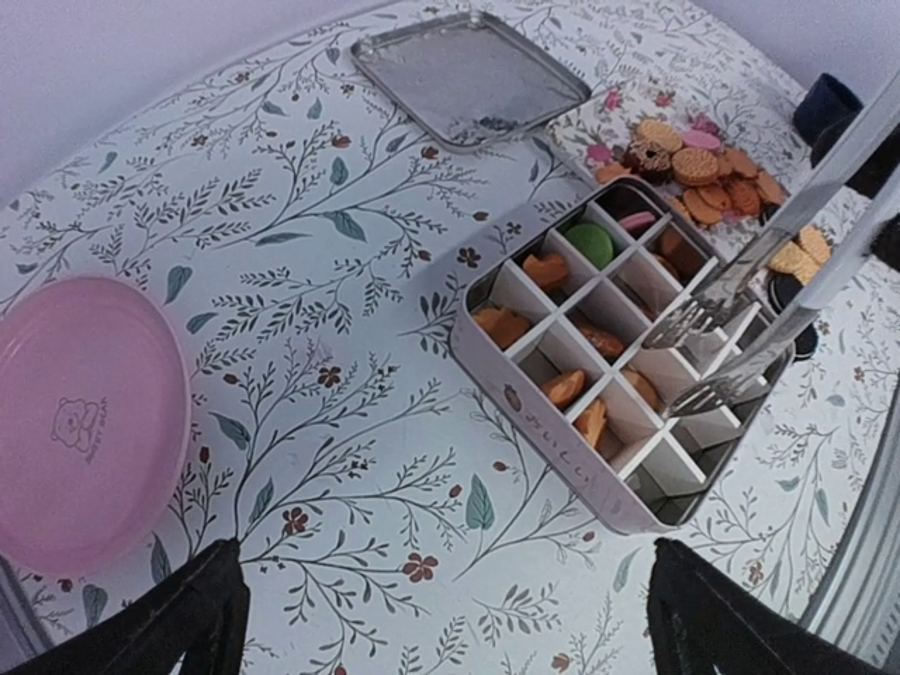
left or right of the jaws: the round golden cookie at (695, 168)
(a) left (b) right
(b) right
How far forward of the tool tip is the round golden cookie at (695, 168), along the tool axis?
(a) 3556 mm (b) 346 mm (c) 752 mm (d) 1635 mm
(b) 346 mm
is the metal tray at (470, 78) more right than the gripper fingers
(a) Yes (b) No
(a) Yes
Along the gripper's forward direction, how far do the fingertips have left to the metal tray at (470, 78)?
(a) 425 mm (b) 106 mm (c) 268 mm (d) 169 mm
(a) 425 mm
I need the approach-axis distance from the fingertips to the pink plate at (94, 397).
(a) 645 mm (b) 310 mm (c) 149 mm
(c) 149 mm
